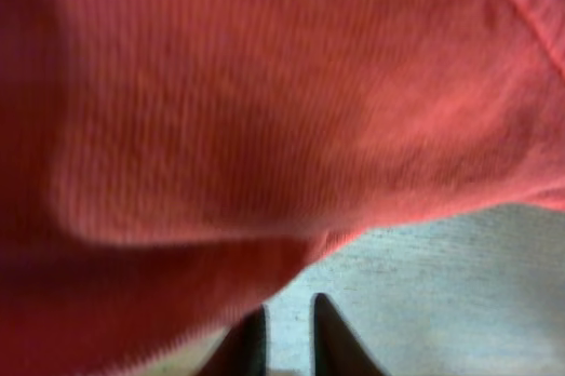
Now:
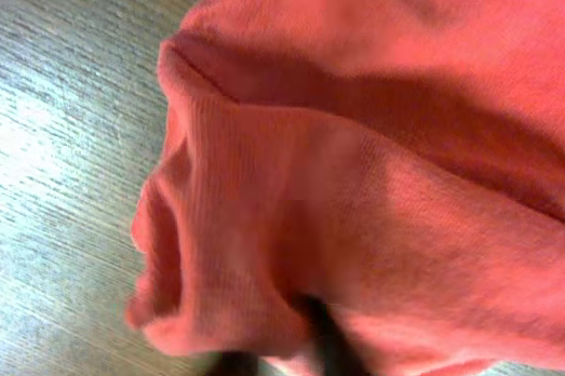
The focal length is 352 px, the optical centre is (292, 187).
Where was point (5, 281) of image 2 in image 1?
out of view
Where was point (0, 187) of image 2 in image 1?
out of view
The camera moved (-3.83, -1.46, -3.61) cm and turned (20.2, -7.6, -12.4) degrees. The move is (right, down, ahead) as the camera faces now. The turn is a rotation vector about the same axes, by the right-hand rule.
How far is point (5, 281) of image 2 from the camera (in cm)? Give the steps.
Match in image 1: out of view, so can't triangulate
Estimated depth: about 13.8 cm
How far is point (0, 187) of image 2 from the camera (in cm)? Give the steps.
Match in image 1: out of view, so can't triangulate
Estimated depth: about 12.2 cm
